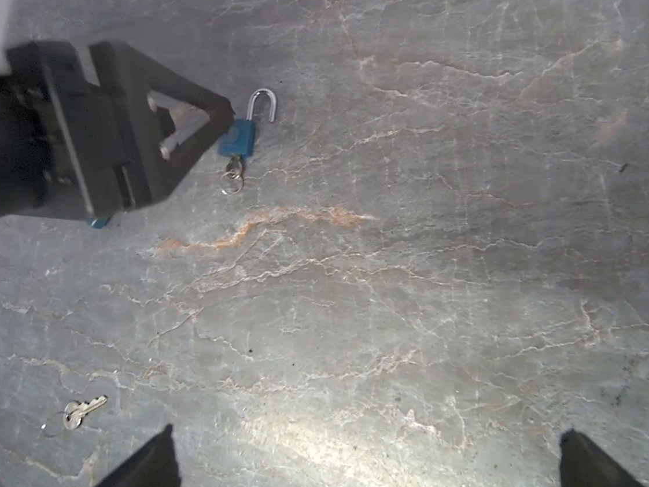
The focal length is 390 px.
> Sideways adjustment for the loose key seen at (80, 413), in cm? Round it. Don't use digits.
Twenty-two centimetres to the left
> How much reach is still needed along the approach axis to get level with the loose key seen at (80, 413), in cm? Round it. Don't use digits.
Fifteen centimetres
